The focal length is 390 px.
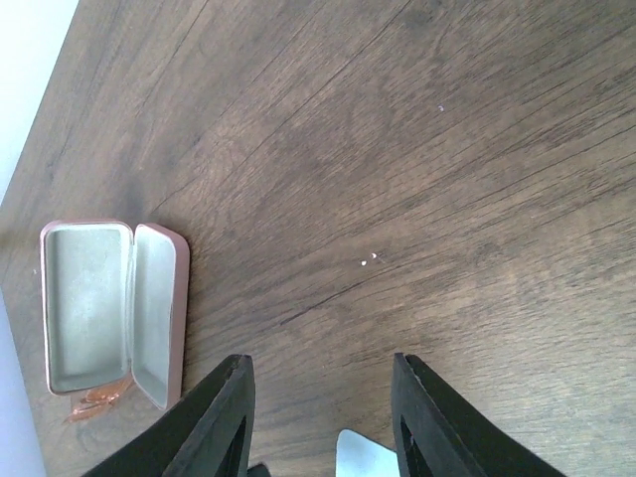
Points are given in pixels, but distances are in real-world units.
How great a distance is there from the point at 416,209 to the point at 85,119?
40.5cm

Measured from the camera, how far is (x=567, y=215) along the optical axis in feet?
0.506

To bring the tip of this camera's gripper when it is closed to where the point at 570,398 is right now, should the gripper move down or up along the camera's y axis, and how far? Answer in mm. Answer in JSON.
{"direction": "down", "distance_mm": 33}

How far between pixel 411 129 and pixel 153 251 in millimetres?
250

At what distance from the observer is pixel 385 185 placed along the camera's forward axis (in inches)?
8.05

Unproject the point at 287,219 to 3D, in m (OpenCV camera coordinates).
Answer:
(-0.018, -0.012, 0.251)

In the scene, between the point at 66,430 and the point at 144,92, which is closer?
the point at 144,92

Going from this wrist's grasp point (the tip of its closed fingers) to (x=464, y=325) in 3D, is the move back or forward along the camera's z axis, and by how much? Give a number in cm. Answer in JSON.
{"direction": "forward", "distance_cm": 9.0}

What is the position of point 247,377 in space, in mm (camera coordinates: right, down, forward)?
(-16, 32, 90)

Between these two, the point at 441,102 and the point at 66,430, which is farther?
the point at 66,430

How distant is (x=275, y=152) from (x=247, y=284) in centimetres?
9.7

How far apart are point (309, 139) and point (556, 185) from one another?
0.436 feet

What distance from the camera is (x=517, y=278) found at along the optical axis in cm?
16.8

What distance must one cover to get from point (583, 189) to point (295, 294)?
0.546ft

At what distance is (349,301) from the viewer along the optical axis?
0.227 metres

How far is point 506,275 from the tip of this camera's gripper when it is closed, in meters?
0.114

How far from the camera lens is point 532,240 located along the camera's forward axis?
16.3cm

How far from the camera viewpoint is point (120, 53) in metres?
0.366

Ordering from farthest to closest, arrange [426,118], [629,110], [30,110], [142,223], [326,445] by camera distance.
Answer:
[30,110] > [142,223] > [326,445] > [426,118] > [629,110]

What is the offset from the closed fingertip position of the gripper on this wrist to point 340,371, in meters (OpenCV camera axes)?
(0.013, 0.046, 0.141)

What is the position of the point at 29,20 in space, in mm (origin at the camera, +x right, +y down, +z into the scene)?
(-325, -247, 436)

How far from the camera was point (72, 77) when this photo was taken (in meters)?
0.441

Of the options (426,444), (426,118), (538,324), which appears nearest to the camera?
(426,444)

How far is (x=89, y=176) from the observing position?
1.431ft

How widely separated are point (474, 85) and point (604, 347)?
4.74 inches

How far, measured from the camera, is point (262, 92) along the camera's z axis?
0.253 m

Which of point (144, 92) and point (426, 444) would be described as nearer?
point (426, 444)
